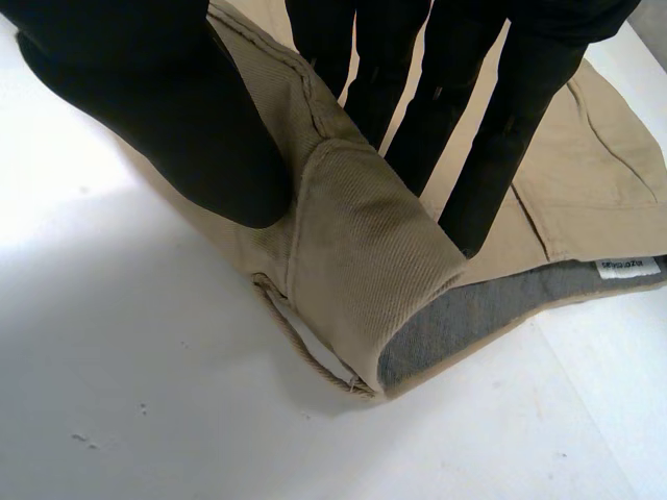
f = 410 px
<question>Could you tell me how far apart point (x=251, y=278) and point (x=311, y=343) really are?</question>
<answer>3.6 cm</answer>
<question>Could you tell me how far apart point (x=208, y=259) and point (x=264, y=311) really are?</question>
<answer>3.1 cm</answer>
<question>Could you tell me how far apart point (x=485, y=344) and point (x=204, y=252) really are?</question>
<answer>13.6 cm</answer>
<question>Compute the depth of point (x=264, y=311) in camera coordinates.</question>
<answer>16.6 cm</answer>
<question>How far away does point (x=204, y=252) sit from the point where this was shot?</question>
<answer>16.9 cm</answer>
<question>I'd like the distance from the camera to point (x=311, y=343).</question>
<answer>16.9 cm</answer>
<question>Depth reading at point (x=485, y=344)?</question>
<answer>19.7 cm</answer>
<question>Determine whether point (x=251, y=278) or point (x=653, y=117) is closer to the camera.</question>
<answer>point (x=251, y=278)</answer>
